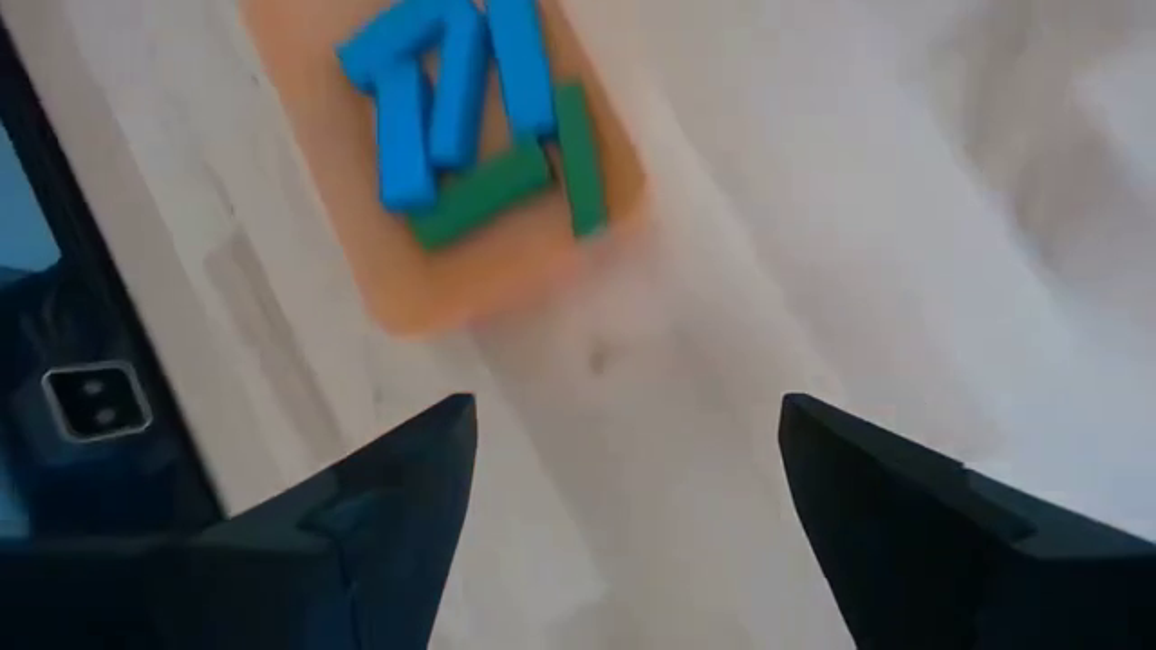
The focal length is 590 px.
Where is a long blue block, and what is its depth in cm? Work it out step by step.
Location: (519, 47)
Opposite edges: (499, 71), (547, 62)
Apparent size = √((547 - 499)² + (71 - 62)²) = 49 px
Real size ≈ 2.3 cm
Depth = focal length × real size / apparent size = 590 × 2.3 / 49 = 27.7 cm
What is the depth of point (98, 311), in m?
0.364
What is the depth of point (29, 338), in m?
0.352
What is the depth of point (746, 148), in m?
0.271
